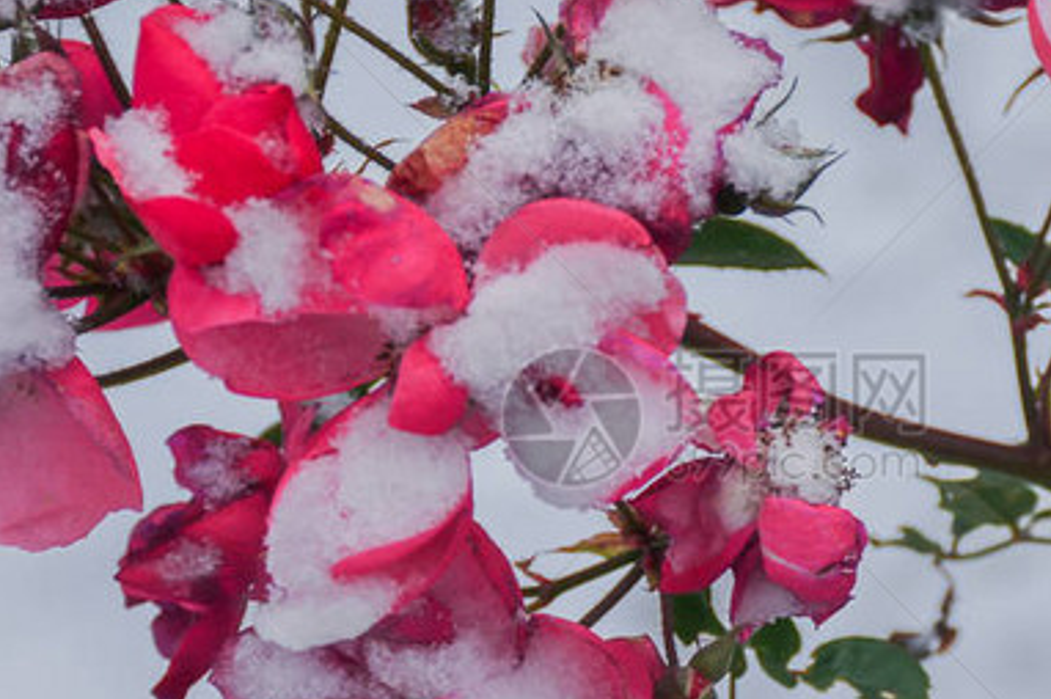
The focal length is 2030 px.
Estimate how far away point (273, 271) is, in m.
0.243
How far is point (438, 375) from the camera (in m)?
0.241
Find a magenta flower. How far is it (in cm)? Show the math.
Position in the image: (268, 218)
Endpoints: (141, 23), (375, 375)
Apparent span = √((375 − 141)² + (375 − 23)²) = 423 px
Actual span ≈ 5.1 cm
Distance = focal length × actual span / apparent span = 2030 × 5.1 / 423 = 24.5 cm
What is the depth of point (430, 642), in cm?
27.2
